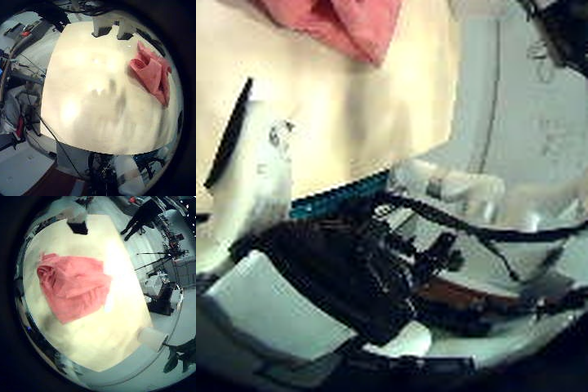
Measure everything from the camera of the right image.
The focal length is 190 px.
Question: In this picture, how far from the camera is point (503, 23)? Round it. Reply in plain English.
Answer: Depth: 76 centimeters.

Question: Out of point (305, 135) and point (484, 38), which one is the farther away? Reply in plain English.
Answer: Point (484, 38), it's more distant.

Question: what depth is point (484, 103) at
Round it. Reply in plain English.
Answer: Roughly 109 centimeters.

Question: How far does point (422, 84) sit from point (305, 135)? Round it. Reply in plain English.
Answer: Estimated: 38 centimeters.

